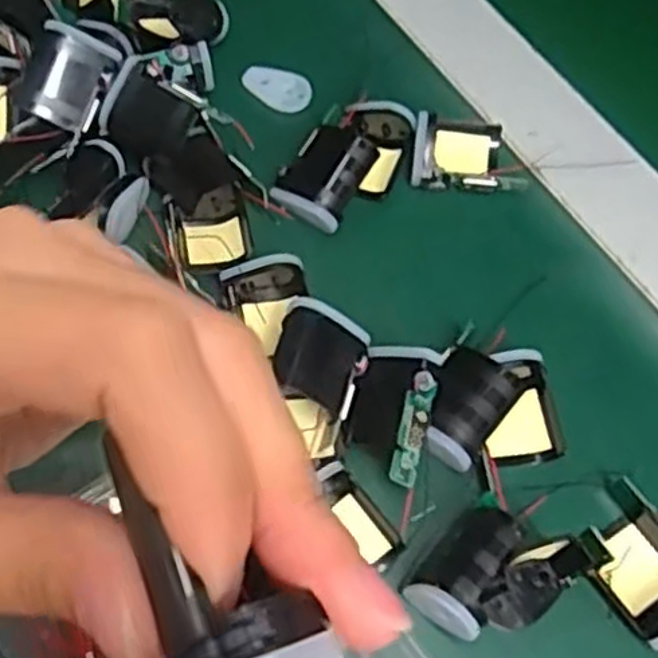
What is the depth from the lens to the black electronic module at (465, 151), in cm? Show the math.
Edge pixels: (413, 151), (501, 151)
Actual span parallel to the image plane: about 4.1 cm
Apparent span = 501 - 413 = 88 px
Focal length: about 860 px
Distance from the camera = focal length * actual span / apparent span = 860 * 4.1 / 88 = 40.1 cm
